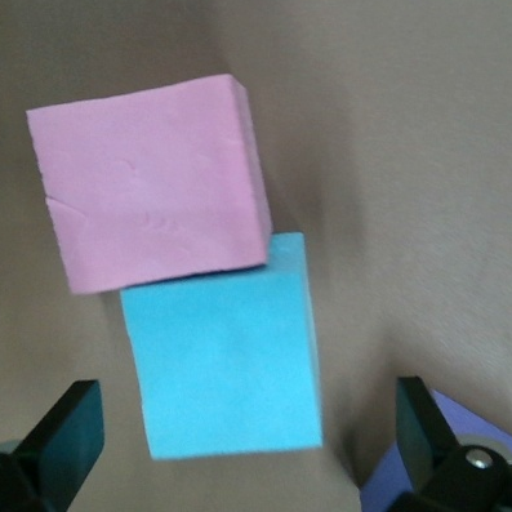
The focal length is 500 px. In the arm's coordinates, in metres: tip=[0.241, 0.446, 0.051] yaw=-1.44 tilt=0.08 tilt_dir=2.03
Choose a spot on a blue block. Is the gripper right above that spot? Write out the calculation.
Blue block: pixel (225, 350)
Spot straight below the gripper: (250, 386)
Offset right in the image ≈ -0.007 m
Offset up in the image ≈ 0.014 m
Image right, in the arm's axes = (cos(yaw), sin(yaw)) = (cos(-1.44), sin(-1.44)) = (0.130, -0.991)
Image up, in the arm's axes = (-sin(yaw), cos(yaw)) = (0.991, 0.130)
Move = offset right × image right + offset up × image up = -0.007 × (0.130, -0.991) + 0.014 × (0.991, 0.130) = (0.013, 0.009) m
Target = tip + move = (0.241, 0.446) + (0.013, 0.009) = (0.254, 0.455) m
Distance to move = √(0.013² + 0.009²) = 0.016 m
Lined up (within 0.02 m)? 0.016 < 0.02, so yes
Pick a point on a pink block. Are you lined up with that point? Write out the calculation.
Pink block: pixel (152, 199)
Spot straight below the gripper: (250, 386)
Offset right in the image ≈ -0.027 m
Offset up in the image ≈ 0.062 m
Image right, in the arm's axes = (cos(yaw), sin(yaw)) = (cos(-1.44), sin(-1.44)) = (0.130, -0.991)
Image up, in the arm's axes = (-sin(yaw), cos(yaw)) = (0.991, 0.130)
Move = offset right × image right + offset up × image up = -0.027 × (0.130, -0.991) + 0.062 × (0.991, 0.130) = (0.058, 0.035) m
Target = tip + move = (0.241, 0.446) + (0.058, 0.035) = (0.299, 0.481) m
Distance to move = √(0.058² + 0.035²) = 0.068 m
Lined up (within 0.02 m)? 0.068 ≥ 0.02, so no
